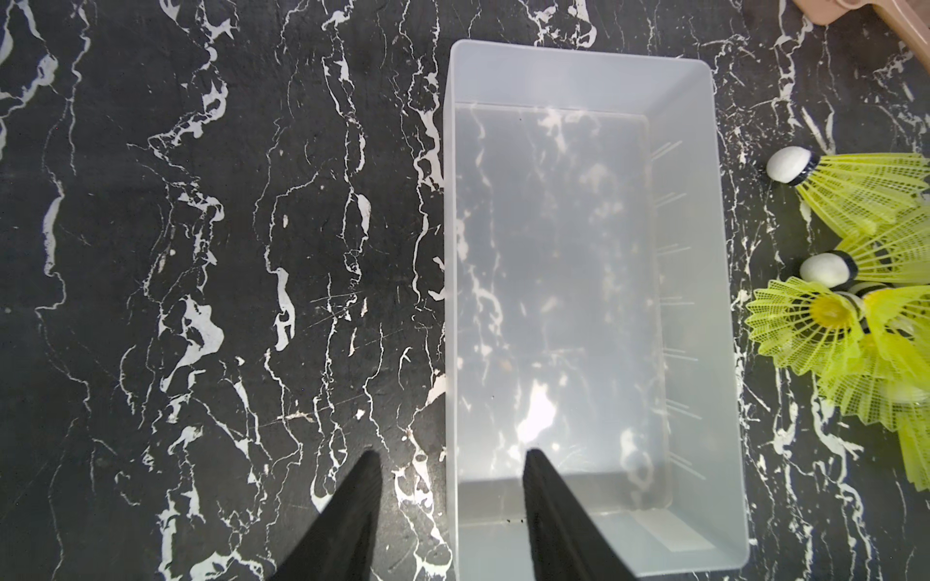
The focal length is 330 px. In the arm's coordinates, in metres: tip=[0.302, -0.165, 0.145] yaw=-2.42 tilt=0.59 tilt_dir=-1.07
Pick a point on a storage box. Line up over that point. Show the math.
Storage box: at (701, 252)
Where the gripper would land: (427, 383)
Gap right in the image ≈ 0.186 m
Gap up in the image ≈ 0.084 m
Image right, in the arm's axes = (cos(yaw), sin(yaw)) = (cos(-2.42), sin(-2.42)) = (-0.751, -0.661)
Image up, in the arm's axes = (-sin(yaw), cos(yaw)) = (0.661, -0.751)
Move = gap right · image right + gap up · image up = 0.186 · (-0.751, -0.661) + 0.084 · (0.661, -0.751) = (-0.084, -0.186) m
New position = tip + move = (0.302, -0.165) + (-0.084, -0.186) = (0.218, -0.351) m
Distance to move = √((-0.084)² + (-0.186)²) = 0.204 m
Lined up to begin with (within 0.02 m)? 0.204 ≥ 0.02, so no
